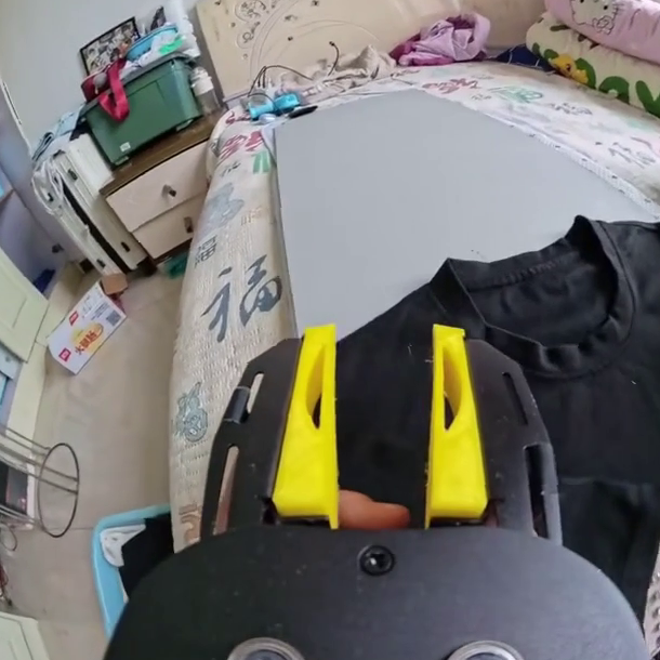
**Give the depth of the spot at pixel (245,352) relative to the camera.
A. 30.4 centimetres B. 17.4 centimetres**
A

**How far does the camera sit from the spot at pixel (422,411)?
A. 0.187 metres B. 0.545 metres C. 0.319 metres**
A

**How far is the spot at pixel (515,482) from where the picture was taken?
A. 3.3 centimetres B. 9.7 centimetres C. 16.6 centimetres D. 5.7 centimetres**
D

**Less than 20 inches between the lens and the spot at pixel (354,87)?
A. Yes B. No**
B

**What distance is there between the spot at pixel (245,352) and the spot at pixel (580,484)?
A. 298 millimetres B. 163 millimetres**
A

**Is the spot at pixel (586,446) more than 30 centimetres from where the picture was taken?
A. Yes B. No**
B

